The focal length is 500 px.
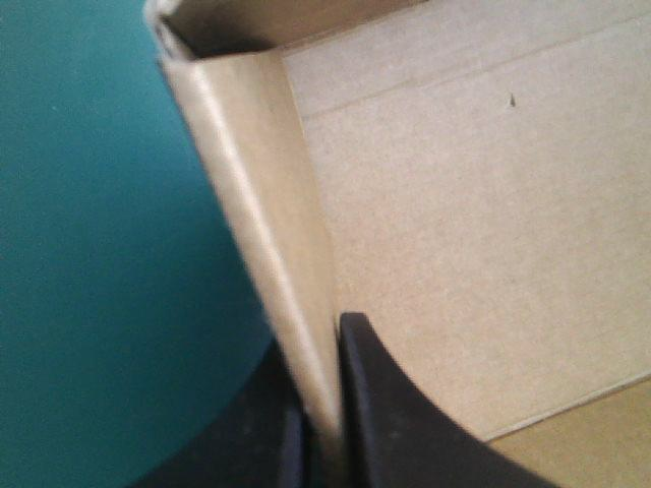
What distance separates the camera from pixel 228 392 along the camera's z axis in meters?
0.243

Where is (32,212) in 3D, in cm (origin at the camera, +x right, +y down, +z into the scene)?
(-12.8, -0.3, 22.5)

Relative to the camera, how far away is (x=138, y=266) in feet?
0.765

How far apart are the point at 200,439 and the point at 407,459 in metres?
0.028

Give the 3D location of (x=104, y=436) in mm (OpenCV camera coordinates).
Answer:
(-101, 101, 236)

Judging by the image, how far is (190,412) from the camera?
241 millimetres

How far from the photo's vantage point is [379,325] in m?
0.193

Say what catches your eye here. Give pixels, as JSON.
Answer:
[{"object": "wall", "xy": [270, 255]}]

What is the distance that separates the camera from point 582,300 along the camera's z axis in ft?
0.687

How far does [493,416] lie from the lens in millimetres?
209

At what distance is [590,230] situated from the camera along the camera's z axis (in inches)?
7.99

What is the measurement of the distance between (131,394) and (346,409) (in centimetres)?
17.9

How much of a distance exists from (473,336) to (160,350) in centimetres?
14.2

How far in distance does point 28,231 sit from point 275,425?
0.198m

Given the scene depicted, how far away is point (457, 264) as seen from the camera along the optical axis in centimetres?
19.6
